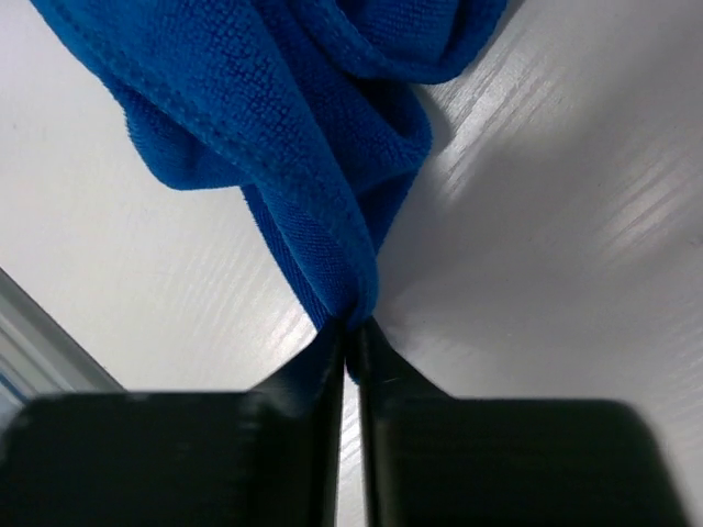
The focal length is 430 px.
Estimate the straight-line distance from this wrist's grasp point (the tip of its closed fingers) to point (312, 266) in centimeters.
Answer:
3.0

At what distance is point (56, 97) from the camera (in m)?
0.18

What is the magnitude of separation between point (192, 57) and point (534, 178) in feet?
0.29

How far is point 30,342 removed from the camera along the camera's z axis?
0.28 meters

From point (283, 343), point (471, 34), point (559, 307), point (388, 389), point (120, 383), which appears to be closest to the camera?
point (388, 389)

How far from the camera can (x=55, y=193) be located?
8.23 inches

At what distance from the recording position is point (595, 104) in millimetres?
104

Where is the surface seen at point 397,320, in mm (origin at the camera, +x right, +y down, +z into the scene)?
(15, 19, 152)

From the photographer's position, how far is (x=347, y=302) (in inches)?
5.16

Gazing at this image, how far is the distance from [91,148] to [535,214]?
0.592 feet

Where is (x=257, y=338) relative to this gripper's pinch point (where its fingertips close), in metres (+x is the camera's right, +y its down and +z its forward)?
(-0.041, 0.014, 0.037)

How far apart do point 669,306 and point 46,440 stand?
135 mm

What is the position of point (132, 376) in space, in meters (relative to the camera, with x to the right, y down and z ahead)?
(-0.126, 0.062, 0.243)

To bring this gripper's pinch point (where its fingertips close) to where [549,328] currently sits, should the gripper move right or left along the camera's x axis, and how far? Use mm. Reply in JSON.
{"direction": "right", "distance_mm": 60}

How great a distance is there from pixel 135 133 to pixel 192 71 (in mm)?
40

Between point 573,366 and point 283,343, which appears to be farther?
point 283,343

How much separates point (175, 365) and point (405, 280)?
0.14m

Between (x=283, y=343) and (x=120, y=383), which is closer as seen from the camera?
(x=283, y=343)

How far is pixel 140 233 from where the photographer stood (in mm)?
193

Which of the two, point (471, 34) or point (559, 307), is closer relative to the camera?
point (471, 34)

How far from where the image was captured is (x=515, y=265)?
12.7 cm

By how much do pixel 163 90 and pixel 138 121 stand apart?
29 mm

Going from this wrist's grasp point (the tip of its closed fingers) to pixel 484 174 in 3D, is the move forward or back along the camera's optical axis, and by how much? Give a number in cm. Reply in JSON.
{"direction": "back", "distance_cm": 2.8}

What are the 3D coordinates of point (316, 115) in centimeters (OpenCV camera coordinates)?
(-1.0, -3.8, 10.9)

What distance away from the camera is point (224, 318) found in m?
0.19

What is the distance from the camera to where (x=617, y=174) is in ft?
0.35

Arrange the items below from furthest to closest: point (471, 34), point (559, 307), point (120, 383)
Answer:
point (120, 383) > point (559, 307) > point (471, 34)
